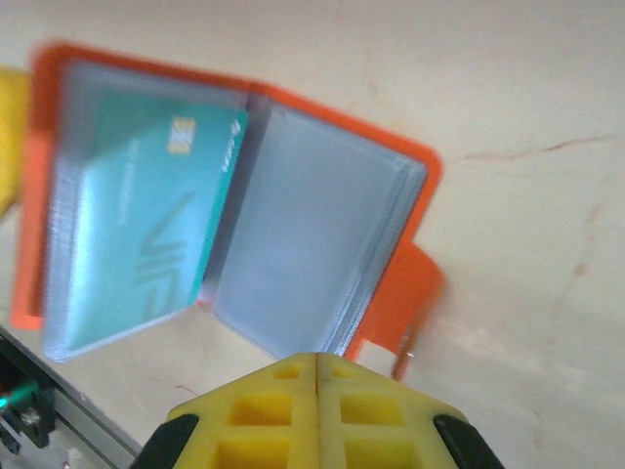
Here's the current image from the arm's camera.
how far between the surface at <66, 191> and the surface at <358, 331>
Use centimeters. approximately 10.5 centimeters
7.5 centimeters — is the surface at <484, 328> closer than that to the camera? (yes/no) no
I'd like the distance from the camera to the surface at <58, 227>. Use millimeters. approximately 106 millimeters
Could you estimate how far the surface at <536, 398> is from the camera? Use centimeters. approximately 11.7 centimeters
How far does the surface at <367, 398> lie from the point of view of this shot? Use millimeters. approximately 72 millimeters
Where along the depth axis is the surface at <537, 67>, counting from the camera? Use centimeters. approximately 10.1 centimeters
